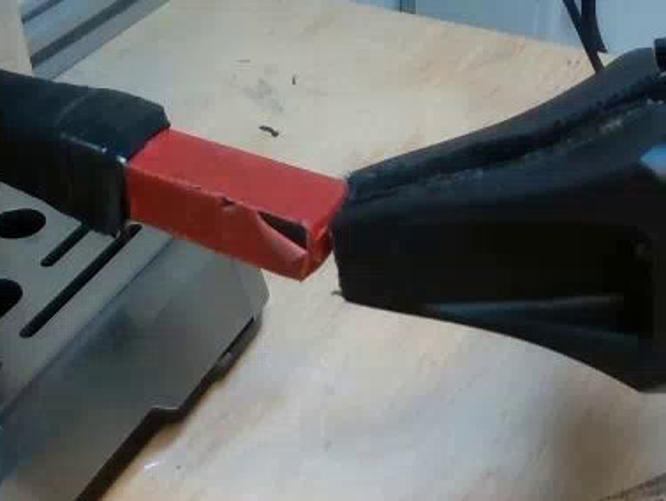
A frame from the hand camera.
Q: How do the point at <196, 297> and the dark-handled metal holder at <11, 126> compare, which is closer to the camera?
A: the dark-handled metal holder at <11, 126>
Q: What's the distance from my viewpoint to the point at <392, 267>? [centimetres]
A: ~22.9 cm
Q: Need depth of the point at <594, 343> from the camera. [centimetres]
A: ~22.2 cm
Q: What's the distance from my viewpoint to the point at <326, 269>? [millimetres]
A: ~461 mm
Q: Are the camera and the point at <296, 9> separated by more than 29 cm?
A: yep
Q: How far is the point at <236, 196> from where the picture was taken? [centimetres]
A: ~23.3 cm
